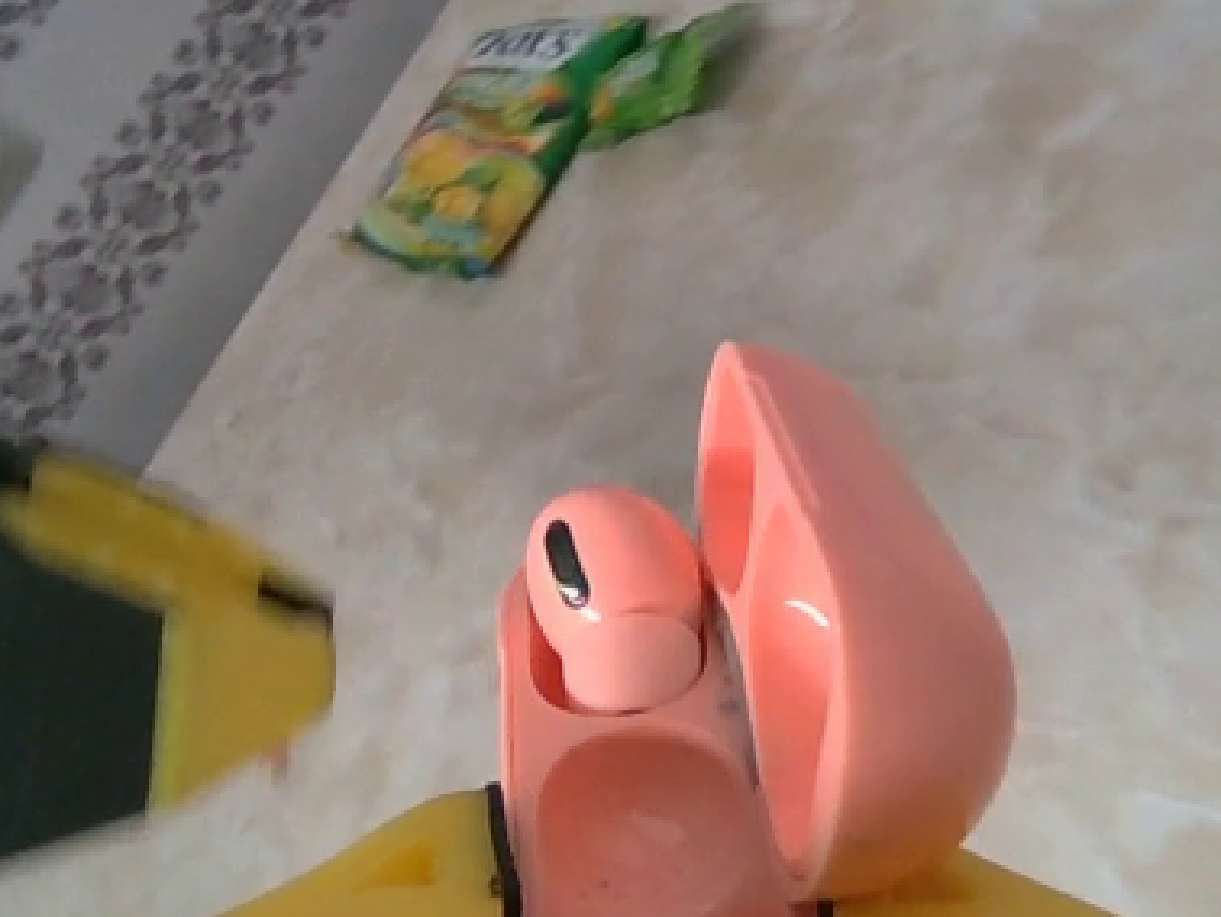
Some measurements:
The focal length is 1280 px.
[request] For my lab report, what is the width of the salmon-pink charging case at (712,789)?
[reply] My estimate is 3.6 cm.
[request] How far does the salmon-pink charging case at (712,789) lie from the point of view of this shot?
[reply] 8.5 cm or so.
